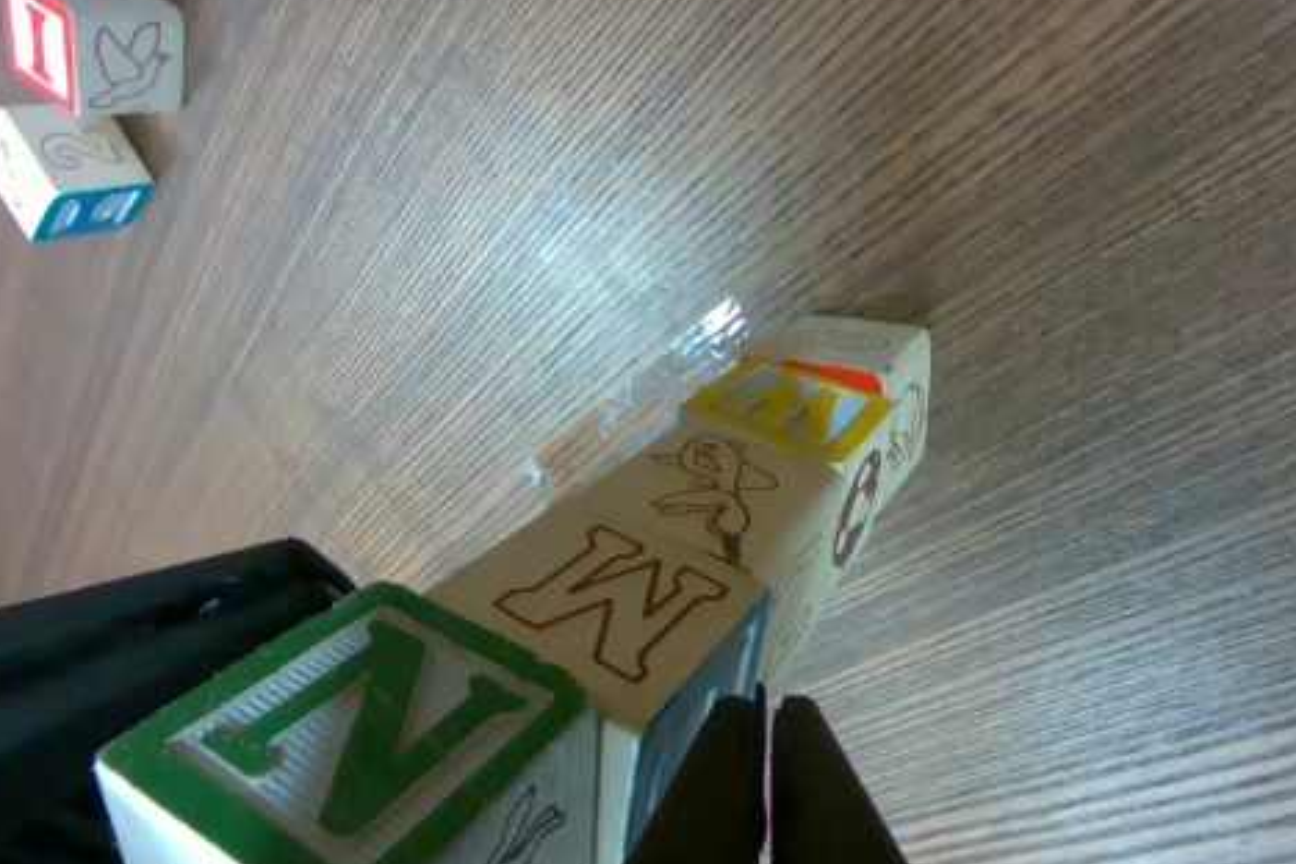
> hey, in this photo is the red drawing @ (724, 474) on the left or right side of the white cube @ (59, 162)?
right
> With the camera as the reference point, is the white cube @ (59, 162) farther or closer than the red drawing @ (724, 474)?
farther
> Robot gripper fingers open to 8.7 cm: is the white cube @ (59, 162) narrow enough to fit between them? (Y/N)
Y
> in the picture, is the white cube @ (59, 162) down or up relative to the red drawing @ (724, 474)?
up
